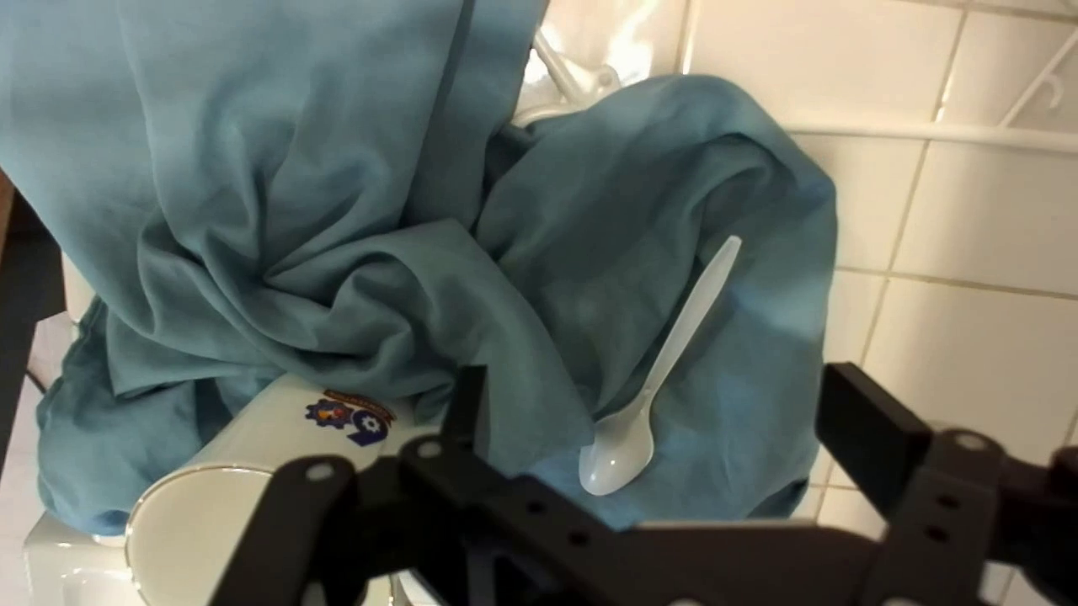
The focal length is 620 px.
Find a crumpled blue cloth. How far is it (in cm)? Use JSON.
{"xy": [320, 151], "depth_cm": 21.8}
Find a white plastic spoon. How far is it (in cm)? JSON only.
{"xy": [668, 357], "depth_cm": 26.9}
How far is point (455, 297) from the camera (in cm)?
22.7
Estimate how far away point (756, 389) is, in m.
0.253
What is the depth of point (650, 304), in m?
0.272
